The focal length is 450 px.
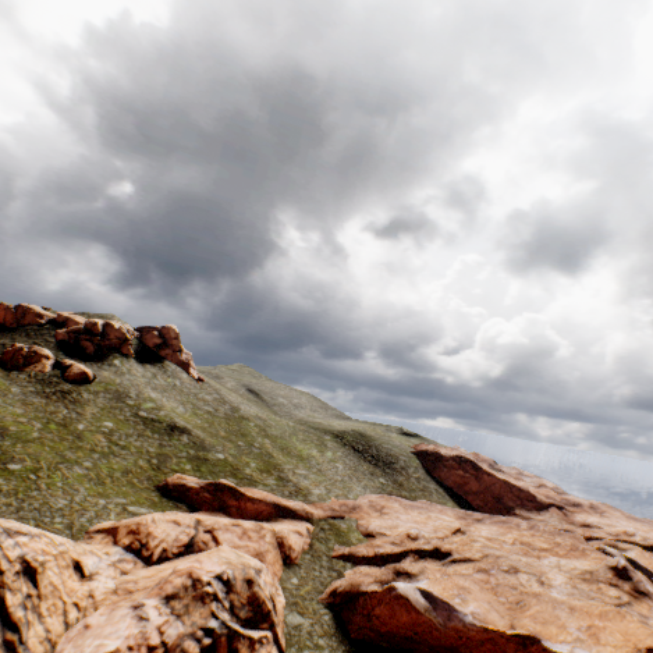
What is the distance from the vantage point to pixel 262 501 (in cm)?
5024

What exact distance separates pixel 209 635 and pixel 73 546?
43.1ft

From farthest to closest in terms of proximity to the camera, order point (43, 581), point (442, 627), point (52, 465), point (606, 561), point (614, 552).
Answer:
1. point (614, 552)
2. point (606, 561)
3. point (52, 465)
4. point (442, 627)
5. point (43, 581)

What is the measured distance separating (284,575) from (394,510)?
893 inches

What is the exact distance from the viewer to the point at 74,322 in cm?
7585

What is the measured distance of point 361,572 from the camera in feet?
147

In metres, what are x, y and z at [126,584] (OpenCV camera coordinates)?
(-14.54, 18.95, 33.12)

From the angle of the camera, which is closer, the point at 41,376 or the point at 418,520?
the point at 418,520

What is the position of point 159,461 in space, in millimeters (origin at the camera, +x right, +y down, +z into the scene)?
(-20101, 16614, 55116)

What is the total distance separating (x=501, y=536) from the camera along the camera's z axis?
194 feet

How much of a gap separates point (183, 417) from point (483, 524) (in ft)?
155

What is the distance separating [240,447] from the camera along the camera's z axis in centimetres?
6589

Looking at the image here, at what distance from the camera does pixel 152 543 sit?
37.8 meters

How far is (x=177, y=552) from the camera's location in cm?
3863

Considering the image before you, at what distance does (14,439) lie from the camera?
48.4 meters

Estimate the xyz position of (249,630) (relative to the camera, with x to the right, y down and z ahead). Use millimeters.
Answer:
(-5267, 21360, 31128)

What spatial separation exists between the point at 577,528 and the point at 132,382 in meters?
75.4

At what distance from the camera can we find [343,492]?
63.7 metres

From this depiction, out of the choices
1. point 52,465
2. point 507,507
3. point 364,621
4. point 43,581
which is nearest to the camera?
point 43,581

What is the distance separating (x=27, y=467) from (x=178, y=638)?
27.0 m

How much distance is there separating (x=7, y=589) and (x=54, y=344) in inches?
2070

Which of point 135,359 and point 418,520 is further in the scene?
point 135,359

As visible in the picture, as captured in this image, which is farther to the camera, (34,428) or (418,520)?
(418,520)
